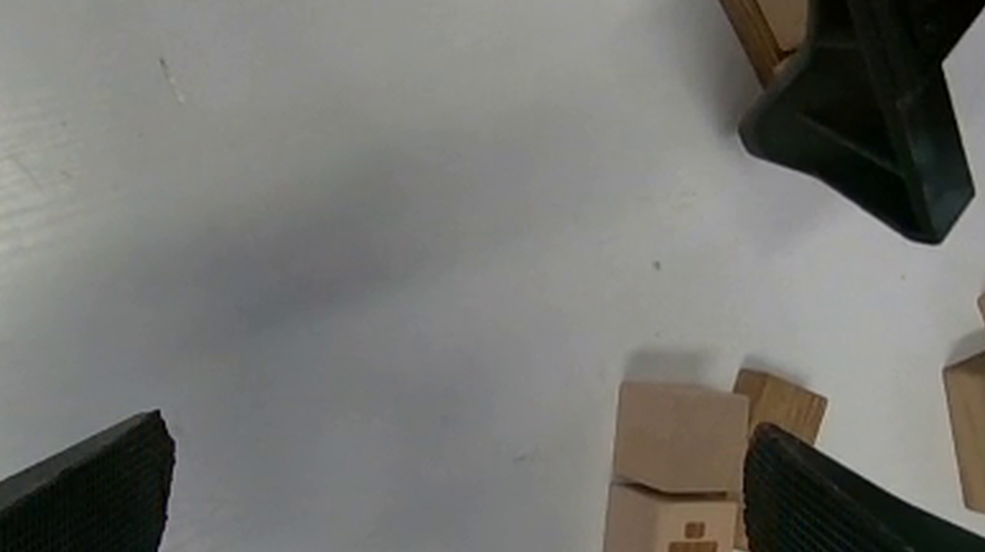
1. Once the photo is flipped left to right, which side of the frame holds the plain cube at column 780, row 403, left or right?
left
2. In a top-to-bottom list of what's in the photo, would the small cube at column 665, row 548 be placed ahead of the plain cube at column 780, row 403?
no
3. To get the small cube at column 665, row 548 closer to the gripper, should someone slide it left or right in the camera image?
left
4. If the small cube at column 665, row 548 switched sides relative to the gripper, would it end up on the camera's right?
no
